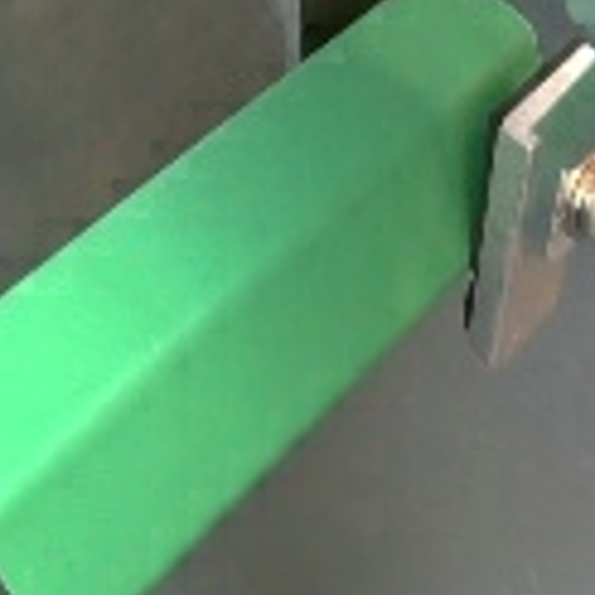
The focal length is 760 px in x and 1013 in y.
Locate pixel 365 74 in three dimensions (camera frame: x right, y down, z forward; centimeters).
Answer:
(1.2, -2.9, 13.6)

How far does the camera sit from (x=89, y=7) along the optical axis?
301 mm

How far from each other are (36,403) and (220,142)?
44 mm

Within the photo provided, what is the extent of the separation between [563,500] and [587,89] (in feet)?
0.743

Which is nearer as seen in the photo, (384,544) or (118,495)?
(118,495)

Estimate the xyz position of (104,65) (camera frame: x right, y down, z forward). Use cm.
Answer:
(-7.3, -6.6, 30.3)

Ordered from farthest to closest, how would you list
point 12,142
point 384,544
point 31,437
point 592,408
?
point 592,408 > point 384,544 > point 12,142 > point 31,437

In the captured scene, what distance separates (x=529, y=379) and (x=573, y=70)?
0.793 feet

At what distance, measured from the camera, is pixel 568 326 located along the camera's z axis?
354 mm

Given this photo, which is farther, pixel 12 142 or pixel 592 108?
pixel 12 142

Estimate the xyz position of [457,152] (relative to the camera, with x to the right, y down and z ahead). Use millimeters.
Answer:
(28, -19, 134)

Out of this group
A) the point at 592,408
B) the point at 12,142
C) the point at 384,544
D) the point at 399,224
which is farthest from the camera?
the point at 592,408

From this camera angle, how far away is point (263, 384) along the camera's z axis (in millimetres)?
121

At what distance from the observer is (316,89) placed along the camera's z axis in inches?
5.33

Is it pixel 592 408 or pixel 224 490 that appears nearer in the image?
pixel 224 490

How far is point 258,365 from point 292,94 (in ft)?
0.125

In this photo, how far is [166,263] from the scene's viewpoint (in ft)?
0.384

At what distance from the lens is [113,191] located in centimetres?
30.5

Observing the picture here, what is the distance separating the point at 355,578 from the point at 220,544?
0.056 m

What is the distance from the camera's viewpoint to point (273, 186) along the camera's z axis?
0.124m

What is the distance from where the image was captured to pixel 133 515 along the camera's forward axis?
114 millimetres

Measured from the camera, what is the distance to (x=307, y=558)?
0.996 feet

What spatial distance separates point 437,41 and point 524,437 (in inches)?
8.56
